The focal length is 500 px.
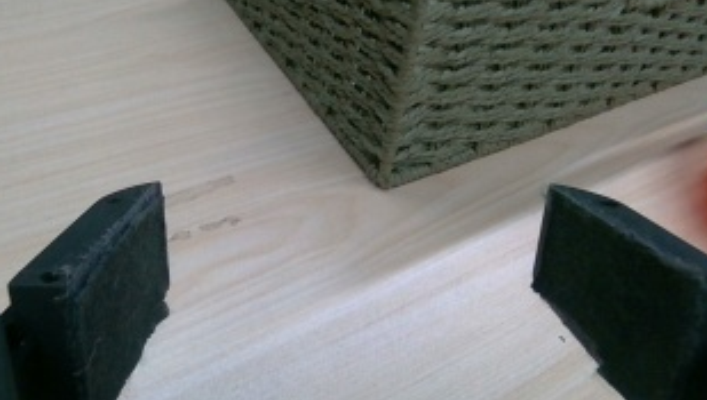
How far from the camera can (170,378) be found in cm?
18.0

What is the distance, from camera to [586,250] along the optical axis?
3.65 inches

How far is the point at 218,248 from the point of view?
0.727 feet

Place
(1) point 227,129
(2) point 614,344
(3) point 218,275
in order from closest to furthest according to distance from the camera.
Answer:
1. (2) point 614,344
2. (3) point 218,275
3. (1) point 227,129

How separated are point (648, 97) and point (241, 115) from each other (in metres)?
0.263

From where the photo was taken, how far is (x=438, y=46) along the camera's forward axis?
0.207 meters

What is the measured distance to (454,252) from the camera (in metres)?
0.234

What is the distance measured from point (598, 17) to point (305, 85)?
0.157 meters

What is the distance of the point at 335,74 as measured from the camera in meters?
0.259

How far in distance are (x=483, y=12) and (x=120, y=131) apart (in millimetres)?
198

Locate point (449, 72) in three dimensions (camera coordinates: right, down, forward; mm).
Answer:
(42, -57, 222)

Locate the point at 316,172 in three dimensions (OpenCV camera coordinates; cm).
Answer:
(-2.0, -1.5, 26.0)

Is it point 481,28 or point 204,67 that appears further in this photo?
point 204,67

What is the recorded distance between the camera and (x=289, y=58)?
0.999 feet

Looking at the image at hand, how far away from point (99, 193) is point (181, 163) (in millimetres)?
43

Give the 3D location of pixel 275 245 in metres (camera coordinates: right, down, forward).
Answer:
(-0.036, 0.021, 0.226)

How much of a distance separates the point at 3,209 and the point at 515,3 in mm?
253

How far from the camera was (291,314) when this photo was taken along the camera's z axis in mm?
204

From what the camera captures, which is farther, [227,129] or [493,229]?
[227,129]

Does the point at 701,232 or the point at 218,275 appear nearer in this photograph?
the point at 218,275

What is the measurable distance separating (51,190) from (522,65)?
0.240 metres

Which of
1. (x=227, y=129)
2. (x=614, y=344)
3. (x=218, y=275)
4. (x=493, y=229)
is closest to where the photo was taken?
(x=614, y=344)

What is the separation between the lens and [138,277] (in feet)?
0.264
